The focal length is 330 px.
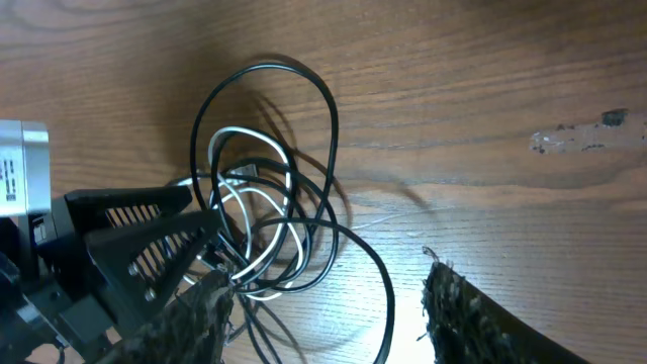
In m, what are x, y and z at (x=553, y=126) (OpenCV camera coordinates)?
(0.144, -0.033, 0.202)

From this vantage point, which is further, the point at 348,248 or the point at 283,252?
the point at 283,252

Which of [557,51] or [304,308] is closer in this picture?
[557,51]

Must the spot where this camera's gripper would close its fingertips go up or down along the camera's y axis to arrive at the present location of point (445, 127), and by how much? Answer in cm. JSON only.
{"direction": "up", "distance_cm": 7.1}

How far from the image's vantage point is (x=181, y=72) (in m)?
0.31

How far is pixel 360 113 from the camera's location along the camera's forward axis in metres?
0.25

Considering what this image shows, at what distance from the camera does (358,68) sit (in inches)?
9.57

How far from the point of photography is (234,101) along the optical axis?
0.949ft

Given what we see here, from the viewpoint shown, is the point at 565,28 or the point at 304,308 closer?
the point at 565,28

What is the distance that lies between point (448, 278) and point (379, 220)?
0.17m

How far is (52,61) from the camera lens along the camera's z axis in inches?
14.92

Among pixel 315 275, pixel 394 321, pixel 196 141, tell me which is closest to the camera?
pixel 394 321

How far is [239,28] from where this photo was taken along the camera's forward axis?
10.91 inches

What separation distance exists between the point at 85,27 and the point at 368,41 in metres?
0.32

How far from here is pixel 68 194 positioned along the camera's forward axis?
0.22 m

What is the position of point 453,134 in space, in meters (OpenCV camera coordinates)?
(0.091, -0.031, 0.225)

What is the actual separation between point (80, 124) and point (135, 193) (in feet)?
0.69

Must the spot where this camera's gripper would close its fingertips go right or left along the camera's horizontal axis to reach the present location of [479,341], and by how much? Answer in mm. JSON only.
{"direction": "right", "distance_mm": 32}

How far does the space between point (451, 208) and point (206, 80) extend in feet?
0.77

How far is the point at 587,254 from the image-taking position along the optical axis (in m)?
0.20

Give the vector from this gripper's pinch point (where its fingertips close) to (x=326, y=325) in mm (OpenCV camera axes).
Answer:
(5, 92, 191)

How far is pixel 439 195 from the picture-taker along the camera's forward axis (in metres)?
0.23

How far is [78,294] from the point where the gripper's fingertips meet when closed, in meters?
0.15

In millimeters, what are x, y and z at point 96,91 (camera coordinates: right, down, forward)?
(-246, -97, 357)

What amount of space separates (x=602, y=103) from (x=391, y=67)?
12.7cm

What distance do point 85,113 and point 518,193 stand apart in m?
0.43

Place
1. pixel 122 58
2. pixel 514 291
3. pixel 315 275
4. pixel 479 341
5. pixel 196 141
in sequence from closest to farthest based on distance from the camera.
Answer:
pixel 479 341 < pixel 514 291 < pixel 315 275 < pixel 196 141 < pixel 122 58
